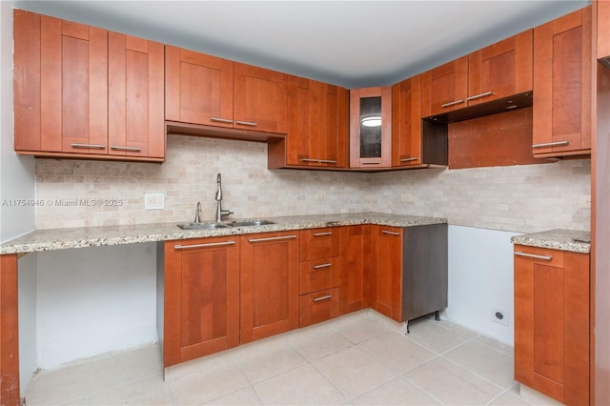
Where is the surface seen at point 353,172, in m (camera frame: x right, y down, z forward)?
(0.55, -0.35, 3.29)

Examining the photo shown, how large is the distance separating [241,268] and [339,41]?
1.85 metres

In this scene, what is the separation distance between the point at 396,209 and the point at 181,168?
2177mm

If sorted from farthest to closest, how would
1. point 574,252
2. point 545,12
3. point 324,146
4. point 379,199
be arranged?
point 379,199 → point 324,146 → point 545,12 → point 574,252

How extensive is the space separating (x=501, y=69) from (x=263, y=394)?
2.57 metres

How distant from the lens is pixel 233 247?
1988 millimetres

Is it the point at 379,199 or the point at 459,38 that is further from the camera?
the point at 379,199

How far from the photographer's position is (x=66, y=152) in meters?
1.72

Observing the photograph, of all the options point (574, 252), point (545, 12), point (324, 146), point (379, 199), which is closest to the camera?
point (574, 252)

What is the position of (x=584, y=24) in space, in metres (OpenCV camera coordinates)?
(1.54, -0.98, 1.58)

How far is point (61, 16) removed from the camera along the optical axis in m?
1.90

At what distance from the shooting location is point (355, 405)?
1592 millimetres

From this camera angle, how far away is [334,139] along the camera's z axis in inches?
107

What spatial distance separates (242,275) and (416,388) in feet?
4.27

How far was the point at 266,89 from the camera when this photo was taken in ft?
7.70

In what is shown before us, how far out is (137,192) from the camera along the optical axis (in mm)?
2174

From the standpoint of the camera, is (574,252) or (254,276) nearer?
(574,252)

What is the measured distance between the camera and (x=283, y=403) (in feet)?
5.29

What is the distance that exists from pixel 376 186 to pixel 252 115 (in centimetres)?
172

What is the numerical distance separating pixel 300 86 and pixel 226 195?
1161 mm

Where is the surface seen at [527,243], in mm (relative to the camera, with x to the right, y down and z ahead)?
(1241, 226, 1604)

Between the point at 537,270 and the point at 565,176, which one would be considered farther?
the point at 565,176

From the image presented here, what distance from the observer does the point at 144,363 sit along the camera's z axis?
200 cm
